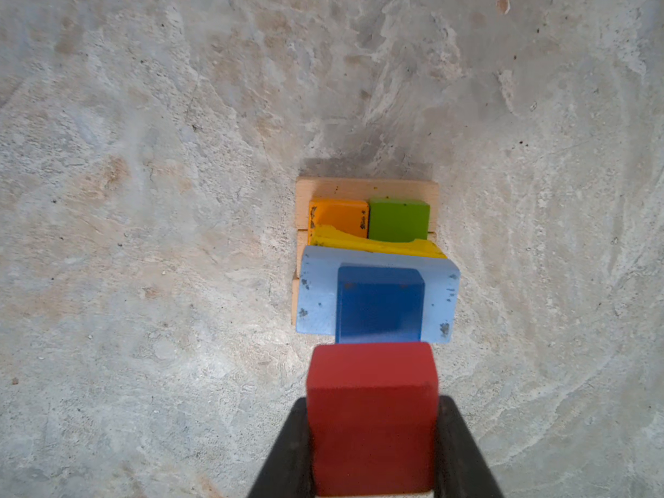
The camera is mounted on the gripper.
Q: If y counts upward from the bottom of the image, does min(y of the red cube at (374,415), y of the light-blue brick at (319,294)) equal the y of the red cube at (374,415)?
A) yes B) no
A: A
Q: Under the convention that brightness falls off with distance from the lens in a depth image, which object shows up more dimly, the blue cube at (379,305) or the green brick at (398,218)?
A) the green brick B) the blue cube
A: A
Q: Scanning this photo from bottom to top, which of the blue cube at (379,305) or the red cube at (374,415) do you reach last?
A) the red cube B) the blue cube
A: B
